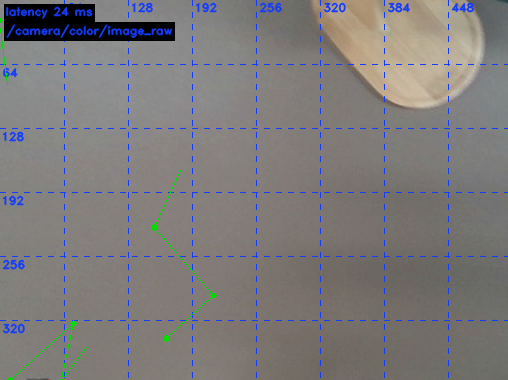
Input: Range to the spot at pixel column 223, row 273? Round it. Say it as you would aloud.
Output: twenty-six inches
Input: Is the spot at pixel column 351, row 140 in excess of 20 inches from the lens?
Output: yes
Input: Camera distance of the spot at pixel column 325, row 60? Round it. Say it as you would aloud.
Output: twenty-four inches
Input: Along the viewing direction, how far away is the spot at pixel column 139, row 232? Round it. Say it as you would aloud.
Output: twenty-six inches
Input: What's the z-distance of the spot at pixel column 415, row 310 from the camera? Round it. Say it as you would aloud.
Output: twenty-six inches
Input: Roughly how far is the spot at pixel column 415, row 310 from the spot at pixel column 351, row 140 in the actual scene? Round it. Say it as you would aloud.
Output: nine inches
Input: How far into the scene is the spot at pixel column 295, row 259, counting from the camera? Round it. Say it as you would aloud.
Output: twenty-six inches
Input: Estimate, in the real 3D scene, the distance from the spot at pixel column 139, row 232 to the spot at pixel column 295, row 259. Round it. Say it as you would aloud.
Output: eight inches
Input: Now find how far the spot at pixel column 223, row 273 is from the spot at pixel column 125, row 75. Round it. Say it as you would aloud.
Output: eleven inches
